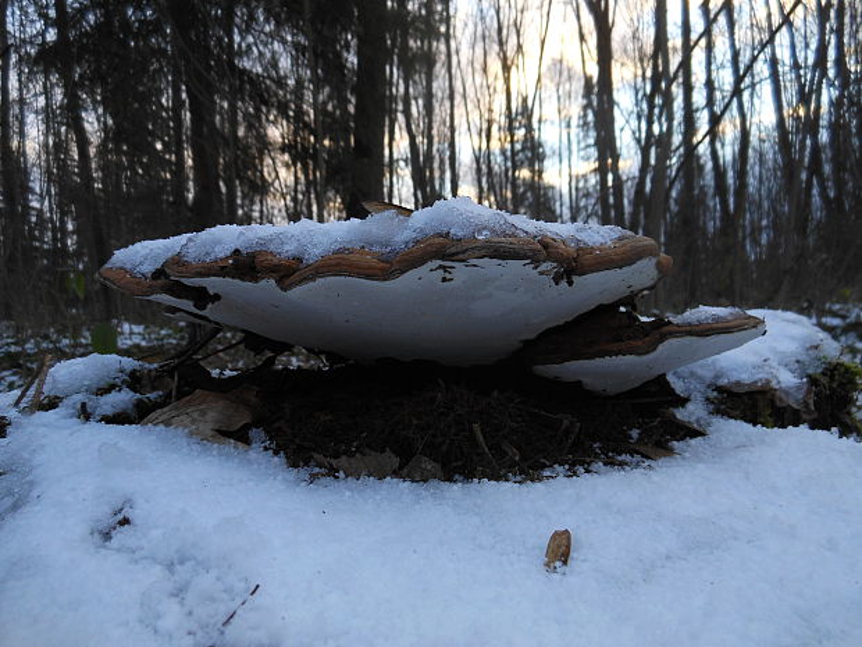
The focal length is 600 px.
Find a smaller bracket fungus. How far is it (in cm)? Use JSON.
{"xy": [636, 345], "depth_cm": 32.2}
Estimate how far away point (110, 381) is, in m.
0.40
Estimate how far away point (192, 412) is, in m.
0.35
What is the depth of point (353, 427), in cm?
33.5
